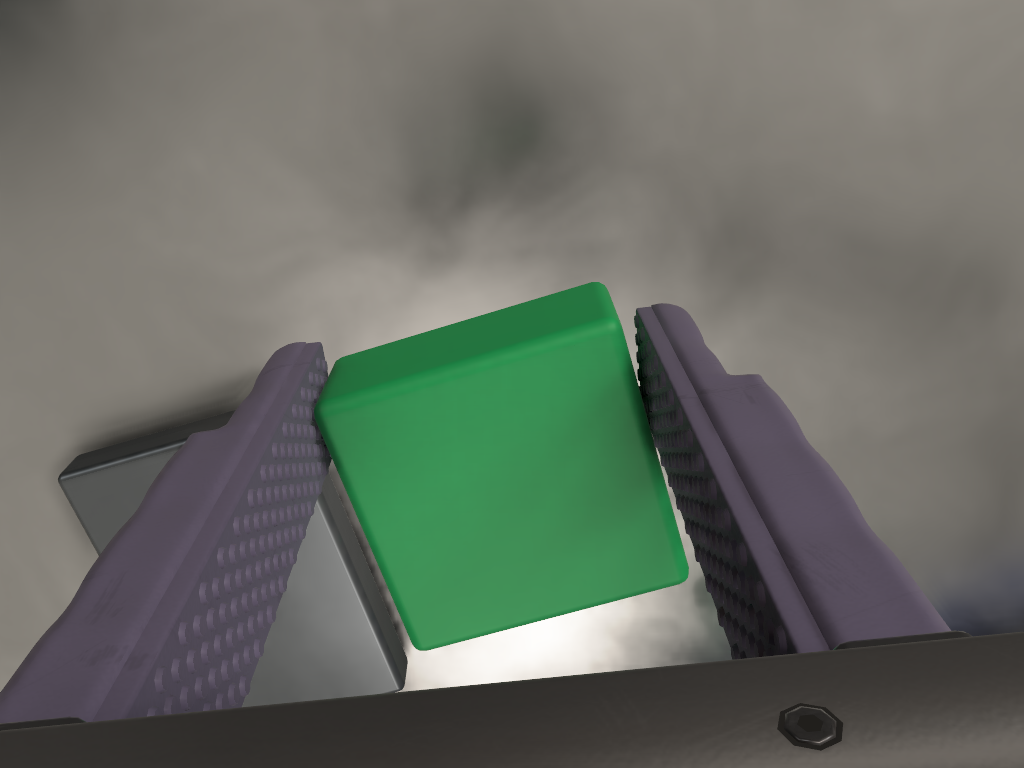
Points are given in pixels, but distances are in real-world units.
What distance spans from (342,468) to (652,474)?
0.06 metres

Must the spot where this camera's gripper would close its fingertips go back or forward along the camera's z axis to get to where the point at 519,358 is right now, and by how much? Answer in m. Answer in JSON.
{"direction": "back", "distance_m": 0.028}

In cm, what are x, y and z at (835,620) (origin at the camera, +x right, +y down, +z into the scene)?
(3.4, 2.5, 9.6)

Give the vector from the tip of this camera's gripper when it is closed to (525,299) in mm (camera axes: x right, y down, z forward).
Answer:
(11, -28, 121)

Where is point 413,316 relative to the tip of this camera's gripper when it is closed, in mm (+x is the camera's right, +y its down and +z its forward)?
(-29, -22, 123)

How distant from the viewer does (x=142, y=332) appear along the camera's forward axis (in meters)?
0.33

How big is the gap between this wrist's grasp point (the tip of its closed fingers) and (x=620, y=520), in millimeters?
45

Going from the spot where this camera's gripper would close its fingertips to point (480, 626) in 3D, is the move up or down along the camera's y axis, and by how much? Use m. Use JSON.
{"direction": "down", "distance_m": 0.056}

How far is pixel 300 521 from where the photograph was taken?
17.1 cm

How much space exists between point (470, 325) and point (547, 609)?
65mm

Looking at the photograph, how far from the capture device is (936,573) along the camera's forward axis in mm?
378

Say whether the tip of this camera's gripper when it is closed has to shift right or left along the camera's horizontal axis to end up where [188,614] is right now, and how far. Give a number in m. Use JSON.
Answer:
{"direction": "left", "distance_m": 0.034}

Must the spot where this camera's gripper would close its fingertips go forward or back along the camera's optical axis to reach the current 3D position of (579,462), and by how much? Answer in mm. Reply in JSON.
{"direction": "back", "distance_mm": 19}

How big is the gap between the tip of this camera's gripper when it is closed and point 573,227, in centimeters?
12.7

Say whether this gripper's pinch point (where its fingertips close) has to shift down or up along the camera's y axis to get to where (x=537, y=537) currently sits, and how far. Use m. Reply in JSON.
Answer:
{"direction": "down", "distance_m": 0.035}

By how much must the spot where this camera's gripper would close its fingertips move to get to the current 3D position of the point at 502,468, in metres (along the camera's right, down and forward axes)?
(0.004, 0.020, -0.019)

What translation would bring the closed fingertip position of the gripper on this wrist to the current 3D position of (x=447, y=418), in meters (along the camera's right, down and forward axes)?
(-0.007, 0.009, -0.023)

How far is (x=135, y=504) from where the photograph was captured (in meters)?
0.34

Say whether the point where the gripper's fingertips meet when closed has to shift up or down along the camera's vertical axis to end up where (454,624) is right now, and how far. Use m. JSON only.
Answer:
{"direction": "down", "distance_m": 0.056}

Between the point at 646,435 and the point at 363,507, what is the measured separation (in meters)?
0.06
